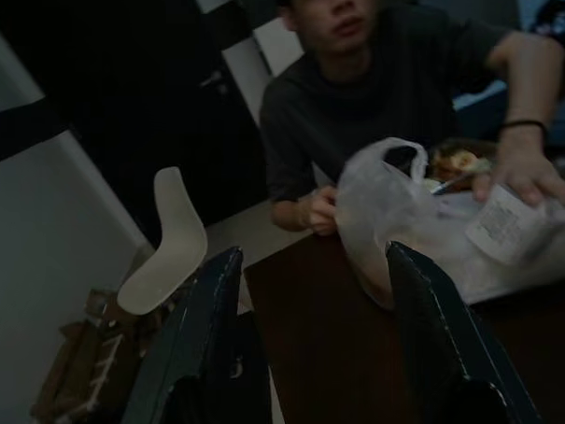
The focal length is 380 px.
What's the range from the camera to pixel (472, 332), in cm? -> 7.4 centimeters
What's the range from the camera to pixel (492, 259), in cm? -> 35.5 centimeters
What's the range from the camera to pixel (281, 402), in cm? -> 36.6 centimeters
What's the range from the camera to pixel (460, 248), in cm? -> 36.6 centimeters
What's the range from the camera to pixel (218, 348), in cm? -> 7.8 centimeters
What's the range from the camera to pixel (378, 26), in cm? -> 71.8 centimeters
